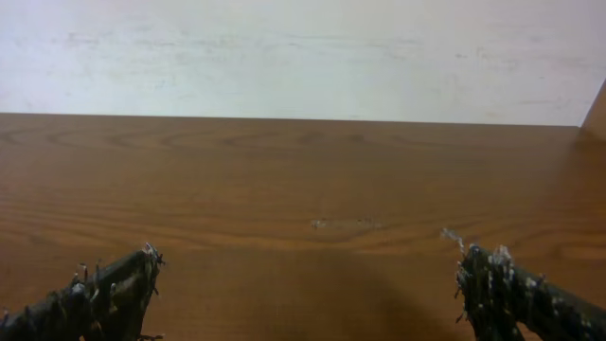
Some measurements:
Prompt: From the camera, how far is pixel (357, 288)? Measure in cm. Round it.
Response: 28cm from the camera.

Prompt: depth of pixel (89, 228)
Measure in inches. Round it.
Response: It's about 13in away.

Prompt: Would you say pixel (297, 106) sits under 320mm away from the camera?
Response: no

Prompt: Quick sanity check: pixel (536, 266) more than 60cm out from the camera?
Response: no

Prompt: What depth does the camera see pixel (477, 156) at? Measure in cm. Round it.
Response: The depth is 49cm.

